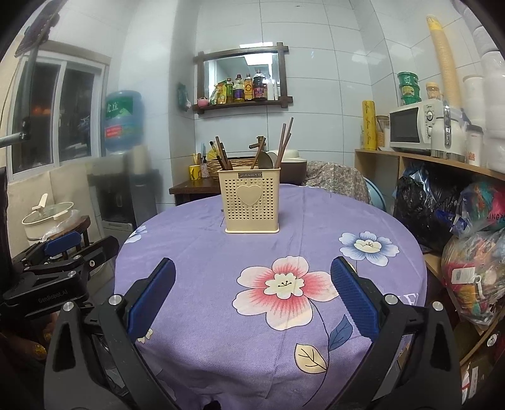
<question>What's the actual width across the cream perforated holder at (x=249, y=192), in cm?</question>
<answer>About 13.0 centimetres.</answer>
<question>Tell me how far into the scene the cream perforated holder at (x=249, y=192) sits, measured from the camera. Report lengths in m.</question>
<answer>About 0.439 metres.</answer>
